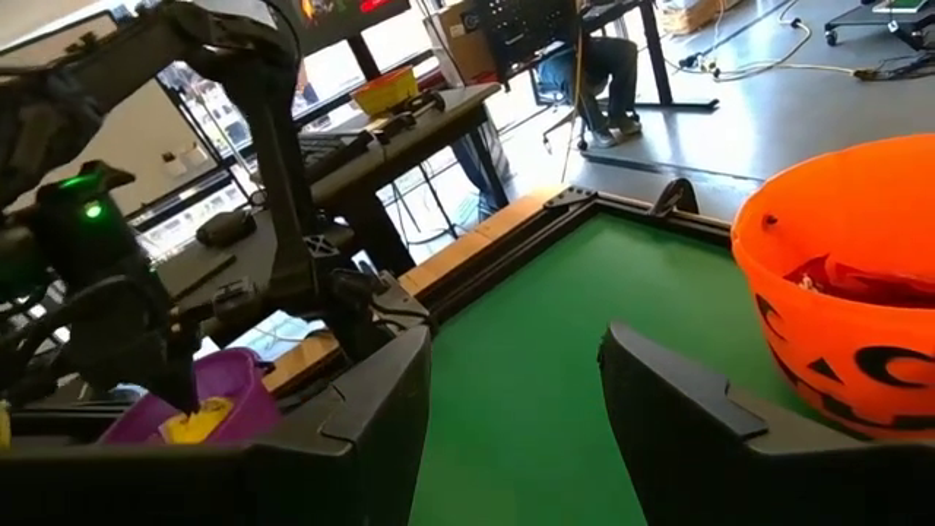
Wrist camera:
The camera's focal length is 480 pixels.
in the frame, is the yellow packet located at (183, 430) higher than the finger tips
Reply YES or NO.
NO
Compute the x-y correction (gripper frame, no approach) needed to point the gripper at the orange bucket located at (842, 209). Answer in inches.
right: 10.0 in, down: 1.1 in
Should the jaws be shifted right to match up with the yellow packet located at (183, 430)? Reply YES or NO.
NO
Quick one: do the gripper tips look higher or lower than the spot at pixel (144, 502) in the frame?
higher
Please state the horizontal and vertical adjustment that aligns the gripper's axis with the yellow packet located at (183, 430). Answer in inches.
left: 10.7 in, down: 9.1 in
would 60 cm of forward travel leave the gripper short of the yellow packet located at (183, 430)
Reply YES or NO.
NO
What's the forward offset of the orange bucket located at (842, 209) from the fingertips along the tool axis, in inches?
9.2 in
